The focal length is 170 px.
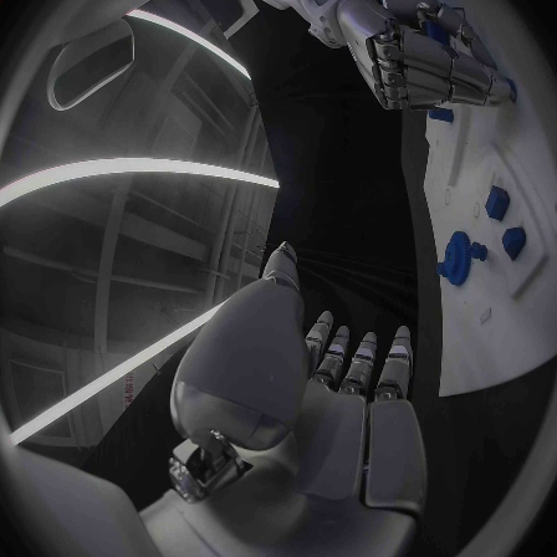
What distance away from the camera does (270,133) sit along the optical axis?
1195 mm

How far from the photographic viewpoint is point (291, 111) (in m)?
0.986

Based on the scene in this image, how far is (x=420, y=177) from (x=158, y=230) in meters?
2.242

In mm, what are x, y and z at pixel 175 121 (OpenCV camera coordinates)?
(-1358, -1670, 1633)

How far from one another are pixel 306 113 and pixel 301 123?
0.074 meters

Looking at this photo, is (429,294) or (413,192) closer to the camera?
(429,294)

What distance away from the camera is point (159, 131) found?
151.8 centimetres

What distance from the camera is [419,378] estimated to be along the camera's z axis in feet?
0.866

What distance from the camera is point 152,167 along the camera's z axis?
105.5 cm

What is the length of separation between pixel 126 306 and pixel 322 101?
9.072ft

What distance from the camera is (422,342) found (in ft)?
0.941

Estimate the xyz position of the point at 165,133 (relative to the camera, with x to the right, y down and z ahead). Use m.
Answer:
(-1.445, -1.492, 1.590)

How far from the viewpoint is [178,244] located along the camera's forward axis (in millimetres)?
1890

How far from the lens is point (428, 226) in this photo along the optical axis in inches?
11.66

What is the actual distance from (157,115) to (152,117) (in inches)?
2.81
